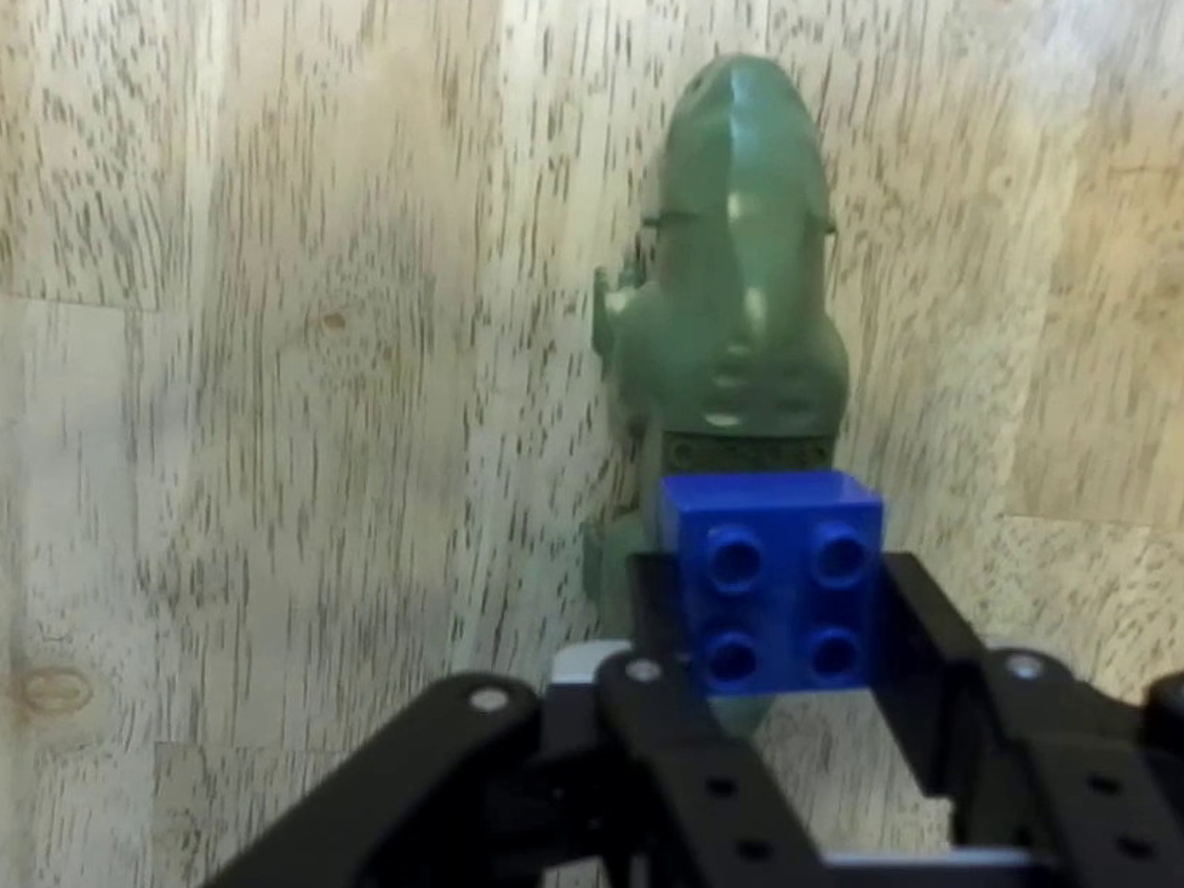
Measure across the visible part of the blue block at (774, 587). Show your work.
Physical span ≈ 3.5 cm
Edge pixels: (771, 473), (778, 692)
Span in pixels = √((778 - 771)² + (692 - 473)²) = 219 px
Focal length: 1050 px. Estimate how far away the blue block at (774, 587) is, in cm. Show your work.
Depth = focal length × physical span / span in pixels = 1050 × 3.5 / 219 = 16.8 cm
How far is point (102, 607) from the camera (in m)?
0.234
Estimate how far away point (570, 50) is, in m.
0.215
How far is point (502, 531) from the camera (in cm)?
23.9
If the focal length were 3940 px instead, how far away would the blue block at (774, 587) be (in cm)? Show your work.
Depth = focal length × physical span / span in pixels = 3940 × 3.5 / 219 = 63.0 cm
